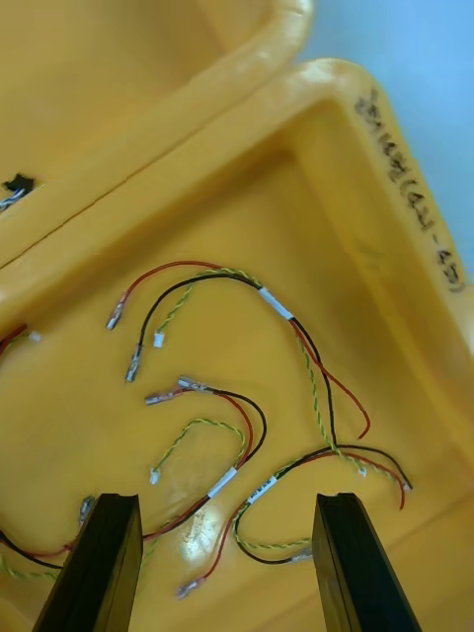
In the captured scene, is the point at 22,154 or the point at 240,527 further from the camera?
the point at 240,527

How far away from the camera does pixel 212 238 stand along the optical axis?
21.3 centimetres

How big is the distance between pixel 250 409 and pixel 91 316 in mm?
108

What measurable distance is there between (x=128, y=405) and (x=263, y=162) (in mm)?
156

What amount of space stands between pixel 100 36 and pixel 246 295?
0.147 metres

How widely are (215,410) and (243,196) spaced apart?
4.93 inches

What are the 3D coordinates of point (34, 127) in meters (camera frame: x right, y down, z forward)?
(-0.096, -0.093, 0.190)

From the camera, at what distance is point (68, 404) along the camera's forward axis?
8.82 inches

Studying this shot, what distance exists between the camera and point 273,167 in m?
0.209

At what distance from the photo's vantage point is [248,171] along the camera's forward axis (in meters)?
0.208

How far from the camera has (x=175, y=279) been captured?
21.5 centimetres

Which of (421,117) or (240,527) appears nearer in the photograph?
(421,117)

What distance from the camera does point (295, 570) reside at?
0.885 ft

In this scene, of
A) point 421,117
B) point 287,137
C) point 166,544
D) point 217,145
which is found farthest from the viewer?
point 166,544

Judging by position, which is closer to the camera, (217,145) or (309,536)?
(217,145)

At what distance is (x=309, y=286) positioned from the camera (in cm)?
22.6

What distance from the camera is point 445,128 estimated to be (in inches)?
8.46

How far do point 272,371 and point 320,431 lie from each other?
0.053 meters

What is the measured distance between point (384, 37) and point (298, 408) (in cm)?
21.1

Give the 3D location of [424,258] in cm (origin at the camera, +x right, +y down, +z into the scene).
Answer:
(8.2, -2.4, 16.3)

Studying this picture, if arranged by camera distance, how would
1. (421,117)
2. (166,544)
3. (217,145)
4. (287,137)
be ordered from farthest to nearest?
1. (166,544)
2. (421,117)
3. (287,137)
4. (217,145)

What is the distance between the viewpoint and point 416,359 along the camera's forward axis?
23.8 cm

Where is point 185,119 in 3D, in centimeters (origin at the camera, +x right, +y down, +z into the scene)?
(-1.6, -7.1, 14.1)
